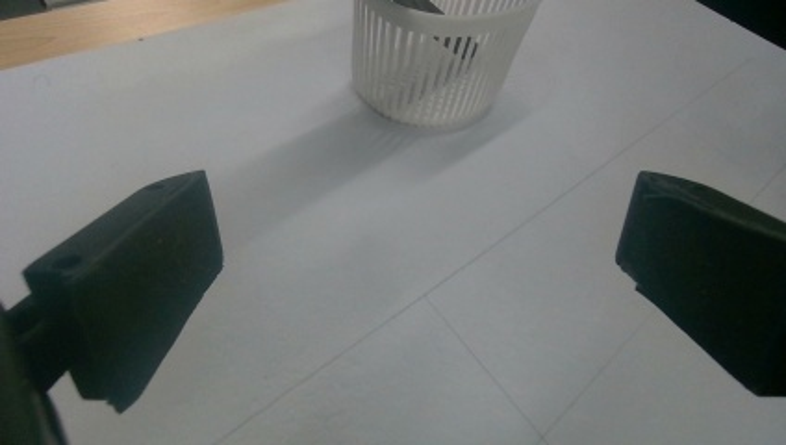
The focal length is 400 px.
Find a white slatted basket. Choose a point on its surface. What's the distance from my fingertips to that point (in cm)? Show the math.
Where the fingertips would meet: at (410, 205), depth: about 10.8 cm
White slatted basket: at (432, 60), depth: about 25.3 cm
Ahead = object depth - fingertip depth = 25.3 - 10.8 = 14.5 cm
Right of the fingertips: about 2.0 cm
Down from the fingertips: about -9.8 cm
Straight-line distance = sqrt(ahead^2 + right^2 + down^2) = sqrt(14.5^2 + 2.0^2 + (-9.8)^2) = 17.6 cm
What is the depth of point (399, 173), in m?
0.28
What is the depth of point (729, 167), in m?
0.34
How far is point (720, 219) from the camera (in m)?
0.07
